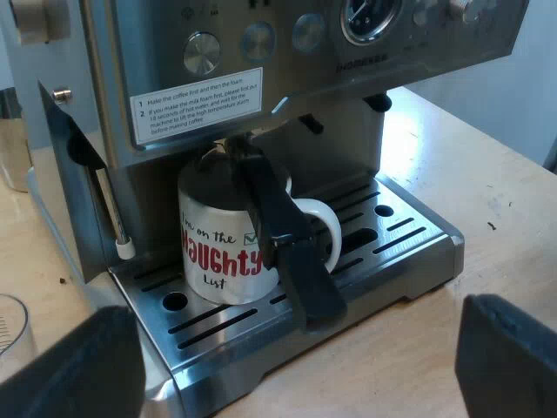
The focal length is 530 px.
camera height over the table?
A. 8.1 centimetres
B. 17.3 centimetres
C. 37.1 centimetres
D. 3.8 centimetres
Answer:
C.
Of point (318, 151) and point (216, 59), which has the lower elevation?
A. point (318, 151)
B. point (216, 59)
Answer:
A.
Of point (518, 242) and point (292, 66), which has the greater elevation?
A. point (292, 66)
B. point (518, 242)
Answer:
A.
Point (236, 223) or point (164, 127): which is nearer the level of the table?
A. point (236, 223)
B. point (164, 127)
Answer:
A.
